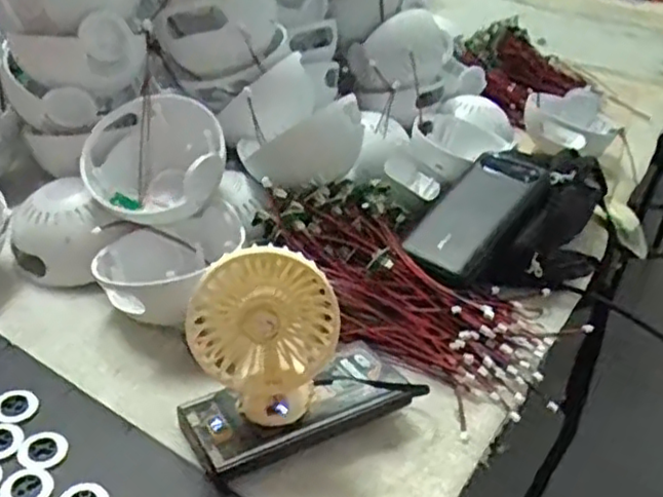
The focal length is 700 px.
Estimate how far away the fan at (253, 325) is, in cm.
42.4
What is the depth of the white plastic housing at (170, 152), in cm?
58.6
